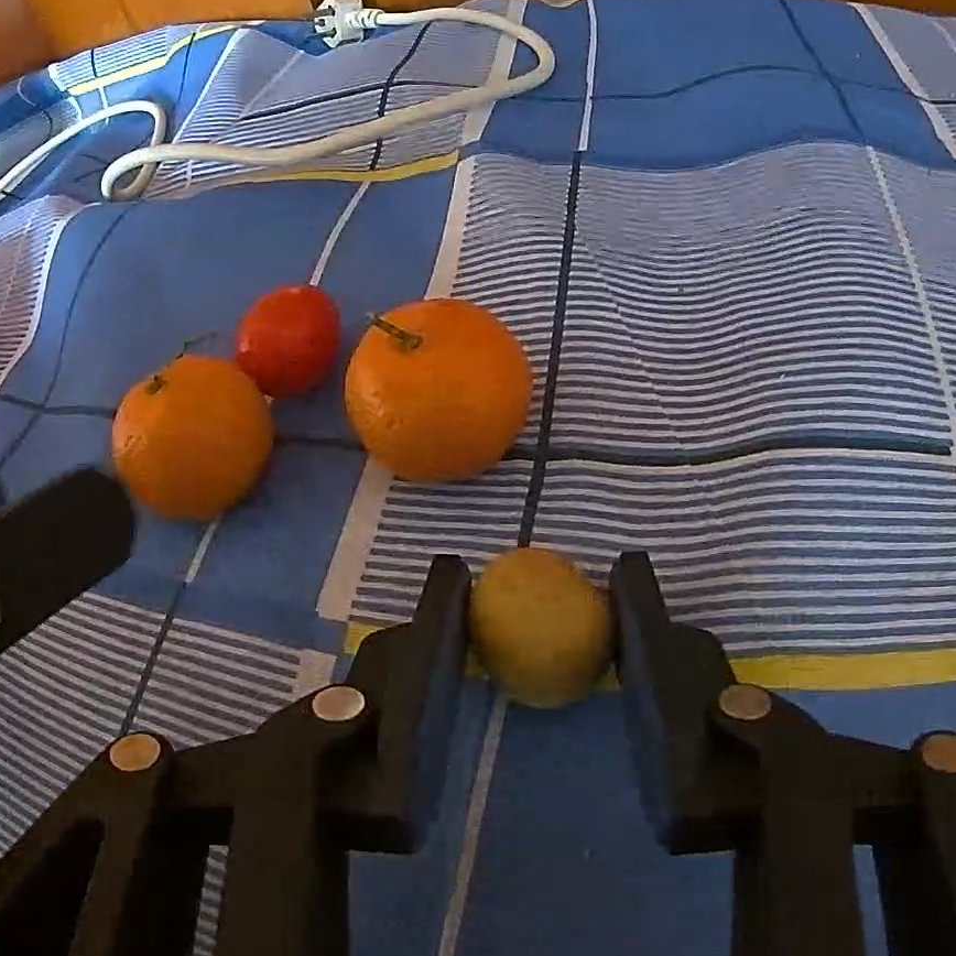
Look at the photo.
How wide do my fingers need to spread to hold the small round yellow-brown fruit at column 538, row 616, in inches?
about 1.0 in
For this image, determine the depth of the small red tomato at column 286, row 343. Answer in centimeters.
about 15.9 cm
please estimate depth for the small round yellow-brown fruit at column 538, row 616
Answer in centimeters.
about 10.2 cm
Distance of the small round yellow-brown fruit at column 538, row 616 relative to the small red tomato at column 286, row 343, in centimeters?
about 9.6 cm
